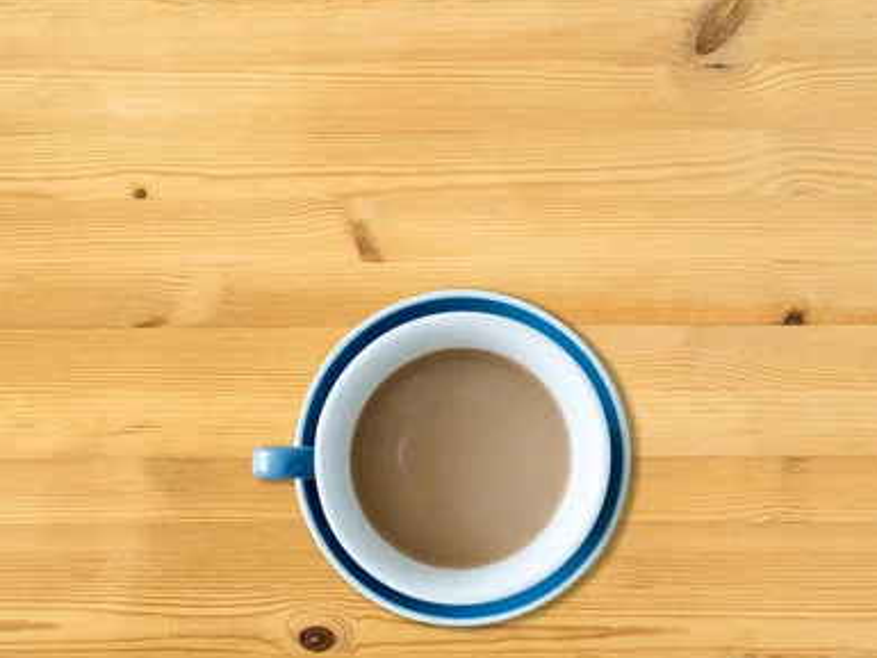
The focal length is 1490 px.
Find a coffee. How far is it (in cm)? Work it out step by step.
Location: (461, 458)
Edges: (376, 529), (543, 385)
Apparent span = sqrt((543 - 376)^2 + (529 - 385)^2) = 221 px
Physical span: about 9.5 cm
Distance from the camera = focal length * physical span / apparent span = 1490 * 9.5 / 221 = 64.0 cm
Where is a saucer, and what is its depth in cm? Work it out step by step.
Location: (577, 554)
Edges: (456, 292), (481, 624)
Apparent span = sqrt((481 - 456)^2 + (624 - 292)^2) = 333 px
Physical span: about 14.2 cm
Distance from the camera = focal length * physical span / apparent span = 1490 * 14.2 / 333 = 63.5 cm
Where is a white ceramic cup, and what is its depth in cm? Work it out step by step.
Location: (358, 388)
Edges: (253, 470), (627, 447)
Apparent span = sqrt((627 - 253)^2 + (470 - 447)^2) = 375 px
Physical span: about 15.6 cm
Distance from the camera = focal length * physical span / apparent span = 1490 * 15.6 / 375 = 62.0 cm
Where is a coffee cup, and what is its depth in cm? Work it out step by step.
Location: (449, 465)
Edges: (253, 461), (627, 451)
Apparent span = sqrt((627 - 253)^2 + (461 - 451)^2) = 374 px
Physical span: about 15.8 cm
Distance from the camera = focal length * physical span / apparent span = 1490 * 15.8 / 374 = 62.9 cm
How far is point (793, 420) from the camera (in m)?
0.645
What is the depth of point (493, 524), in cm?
64.3
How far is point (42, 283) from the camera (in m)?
0.655
